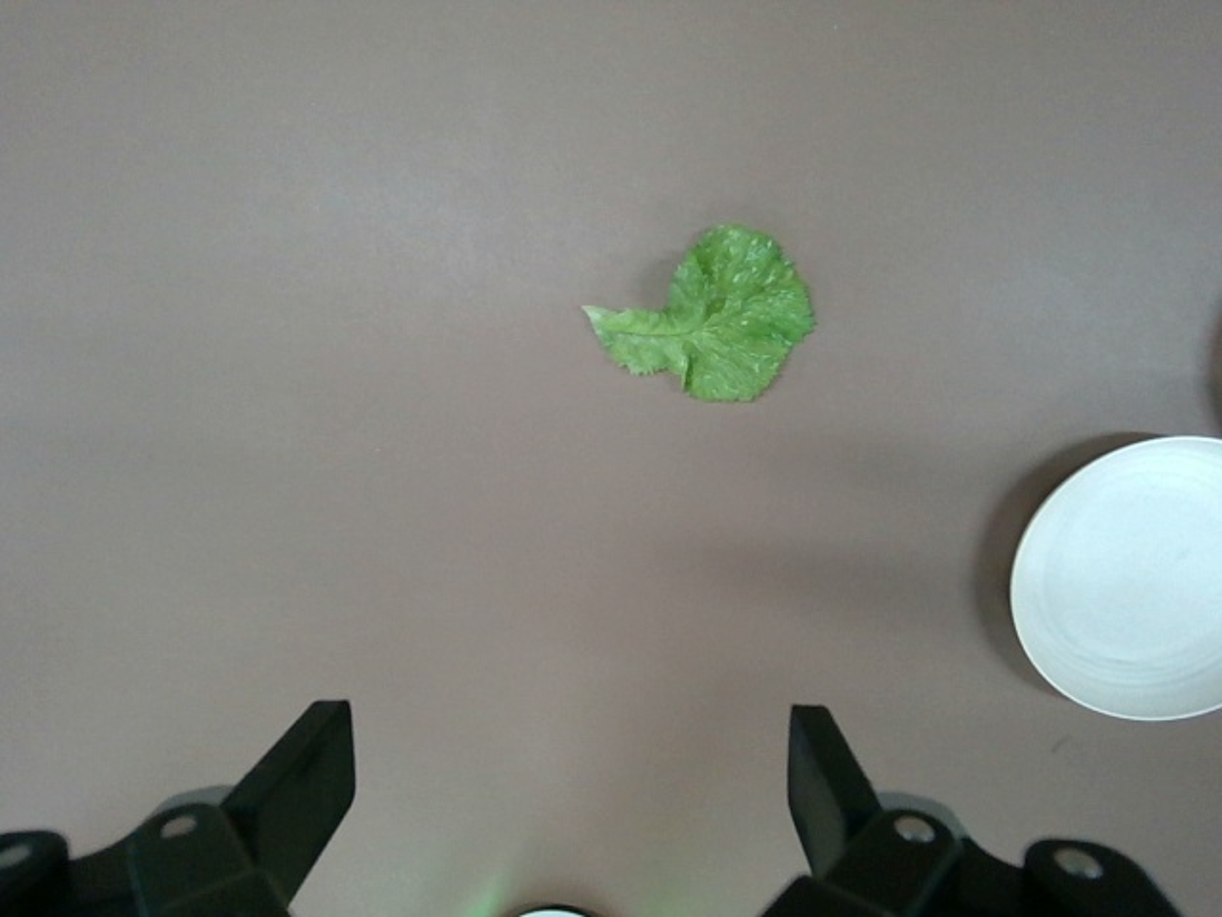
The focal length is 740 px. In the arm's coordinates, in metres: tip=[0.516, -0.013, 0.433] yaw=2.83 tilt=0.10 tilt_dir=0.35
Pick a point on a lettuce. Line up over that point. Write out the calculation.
Lettuce: at (736, 314)
Where the gripper would land: (649, 460)
Gap right in the image ≈ 0.069 m
Gap up in the image ≈ 0.113 m
Image right, in the arm's axes = (cos(yaw), sin(yaw)) = (cos(2.83), sin(2.83)) = (-0.952, 0.307)
Image up, in the arm's axes = (-sin(yaw), cos(yaw)) = (-0.307, -0.952)
Move = gap right × image right + gap up × image up = 0.069 × (-0.952, 0.307) + 0.113 × (-0.307, -0.952) = (-0.100, -0.086) m
Target = tip + move = (0.516, -0.013) + (-0.100, -0.086) = (0.416, -0.099) m
Length of the move = √((-0.100)² + (-0.086)²) = 0.132 m
Lined up already (within 0.02 m)? 0.132 ≥ 0.02, so no
